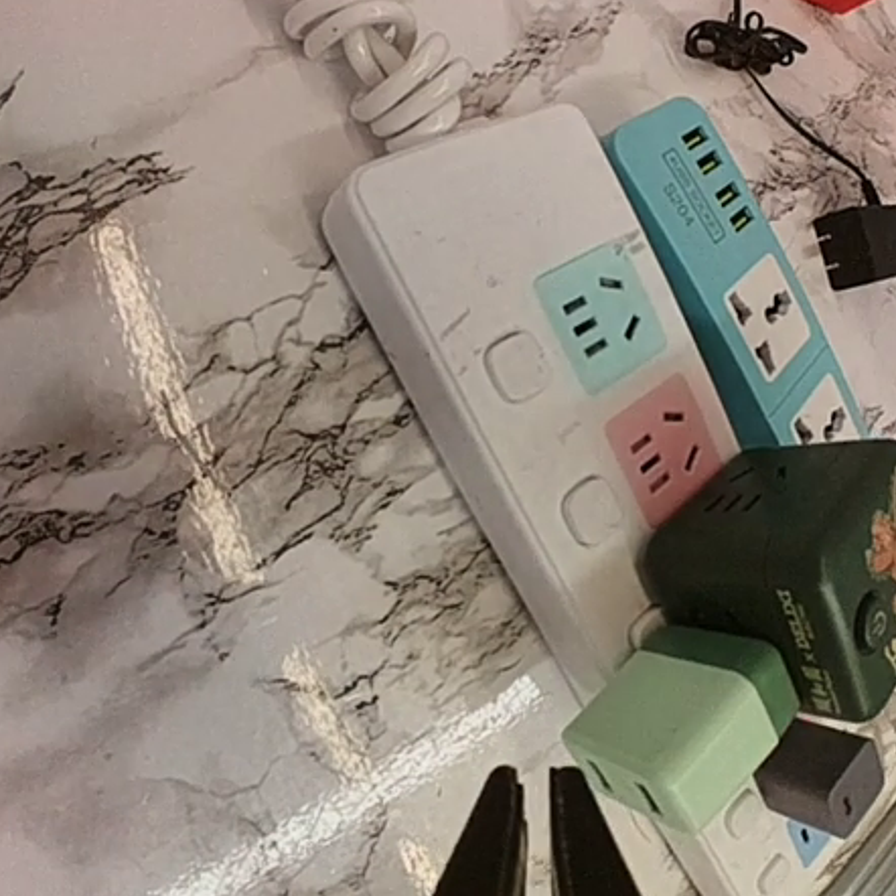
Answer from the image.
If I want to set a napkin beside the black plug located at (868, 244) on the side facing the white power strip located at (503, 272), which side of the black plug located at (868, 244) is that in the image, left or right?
Left

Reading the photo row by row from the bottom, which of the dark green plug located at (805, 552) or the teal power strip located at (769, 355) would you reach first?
The dark green plug

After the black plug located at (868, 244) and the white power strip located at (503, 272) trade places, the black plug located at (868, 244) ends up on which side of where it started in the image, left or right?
Left

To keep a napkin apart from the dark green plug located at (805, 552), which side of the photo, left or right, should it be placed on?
Left

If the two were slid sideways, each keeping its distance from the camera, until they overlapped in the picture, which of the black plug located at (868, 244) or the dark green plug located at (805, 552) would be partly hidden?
The black plug

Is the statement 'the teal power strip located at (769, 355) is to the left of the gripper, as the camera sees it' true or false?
False

